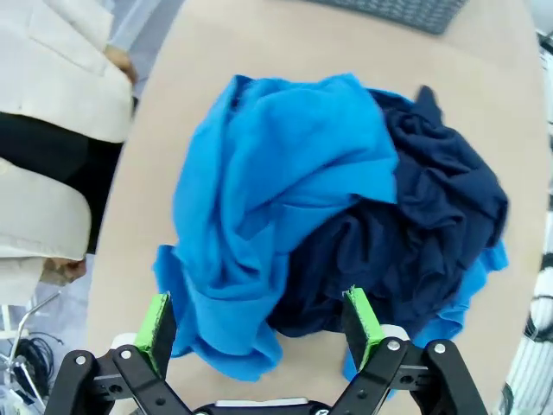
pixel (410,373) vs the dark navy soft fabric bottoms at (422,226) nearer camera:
pixel (410,373)
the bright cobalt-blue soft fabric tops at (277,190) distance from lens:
8.1 in
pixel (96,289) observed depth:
14.2 in
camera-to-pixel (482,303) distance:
12.7 in
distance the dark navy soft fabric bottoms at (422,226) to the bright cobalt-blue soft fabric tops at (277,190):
4.5 in
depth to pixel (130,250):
14.2 in
